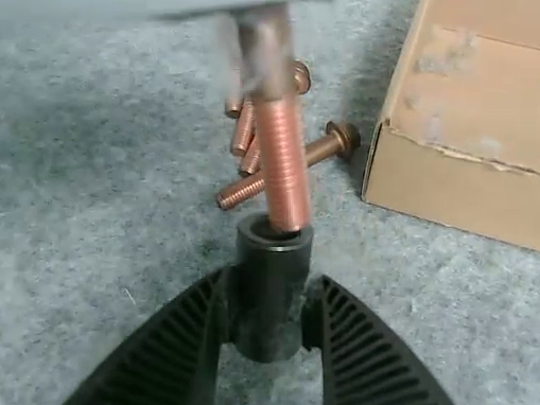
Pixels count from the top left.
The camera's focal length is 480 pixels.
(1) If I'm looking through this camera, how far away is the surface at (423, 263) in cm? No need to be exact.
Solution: 20
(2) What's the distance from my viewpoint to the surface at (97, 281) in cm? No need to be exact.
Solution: 20
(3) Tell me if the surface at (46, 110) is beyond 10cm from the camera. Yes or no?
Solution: yes
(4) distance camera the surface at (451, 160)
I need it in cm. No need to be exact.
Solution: 17
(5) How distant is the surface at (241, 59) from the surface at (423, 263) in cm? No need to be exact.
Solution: 14
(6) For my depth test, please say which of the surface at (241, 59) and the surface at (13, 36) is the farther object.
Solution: surface at (13, 36)
